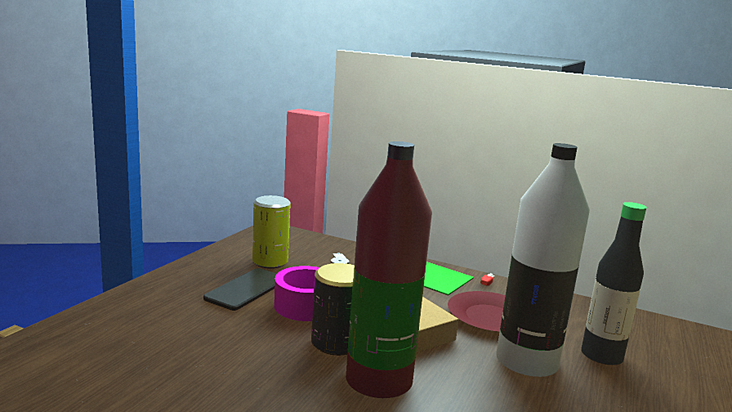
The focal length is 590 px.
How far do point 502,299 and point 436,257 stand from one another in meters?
0.533

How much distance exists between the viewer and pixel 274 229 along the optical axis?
105.9 cm

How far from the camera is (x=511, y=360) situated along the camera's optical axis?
81.5cm

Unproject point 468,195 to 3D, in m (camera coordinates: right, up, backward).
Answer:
(0.253, 0.025, -1.460)

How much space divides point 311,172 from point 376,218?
1.852 m

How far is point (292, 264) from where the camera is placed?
1.110 metres

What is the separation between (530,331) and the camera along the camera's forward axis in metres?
0.790

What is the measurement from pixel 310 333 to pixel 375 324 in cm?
19.7

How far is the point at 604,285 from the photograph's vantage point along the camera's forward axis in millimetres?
830

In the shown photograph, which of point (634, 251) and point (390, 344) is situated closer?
point (390, 344)

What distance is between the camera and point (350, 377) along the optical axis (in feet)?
2.463

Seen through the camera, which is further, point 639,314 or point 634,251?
point 639,314

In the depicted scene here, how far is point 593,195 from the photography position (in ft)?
4.380

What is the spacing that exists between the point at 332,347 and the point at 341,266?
0.113 m

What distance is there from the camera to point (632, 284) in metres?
0.814

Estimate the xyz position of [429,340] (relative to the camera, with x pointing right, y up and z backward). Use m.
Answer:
(0.091, -0.192, -0.848)

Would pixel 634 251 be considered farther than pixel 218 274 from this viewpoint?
No
